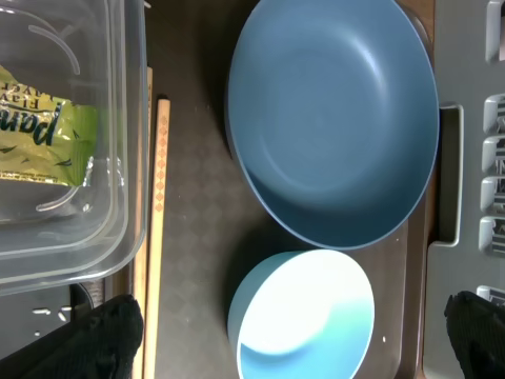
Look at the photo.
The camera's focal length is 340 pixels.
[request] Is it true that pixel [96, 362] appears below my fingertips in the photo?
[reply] Yes
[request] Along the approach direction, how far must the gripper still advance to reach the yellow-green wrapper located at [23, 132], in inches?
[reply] Around 3.4 inches
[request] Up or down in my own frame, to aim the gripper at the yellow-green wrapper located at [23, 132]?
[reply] Up
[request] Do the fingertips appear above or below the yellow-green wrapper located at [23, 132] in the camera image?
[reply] Below
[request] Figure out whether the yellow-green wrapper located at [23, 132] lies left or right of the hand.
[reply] Left
